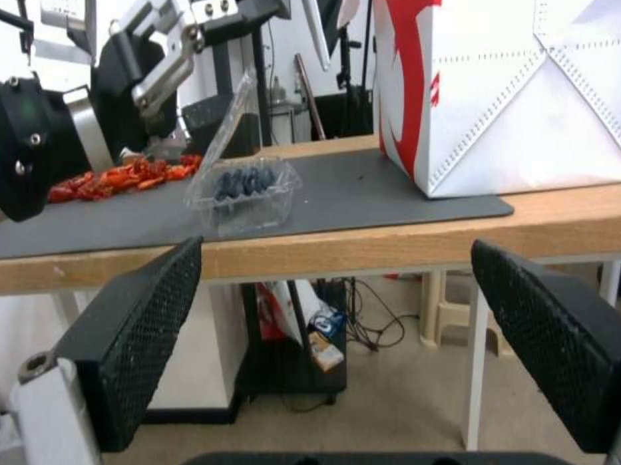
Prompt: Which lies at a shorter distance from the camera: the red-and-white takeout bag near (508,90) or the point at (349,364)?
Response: The red-and-white takeout bag near (508,90).

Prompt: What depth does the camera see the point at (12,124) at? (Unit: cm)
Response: 18.0cm.

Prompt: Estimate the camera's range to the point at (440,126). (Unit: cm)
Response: 30.5cm.

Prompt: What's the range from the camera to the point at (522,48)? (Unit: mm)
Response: 283mm.

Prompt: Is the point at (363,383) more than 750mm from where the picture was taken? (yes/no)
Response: Yes.

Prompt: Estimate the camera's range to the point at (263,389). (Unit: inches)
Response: 48.9in.

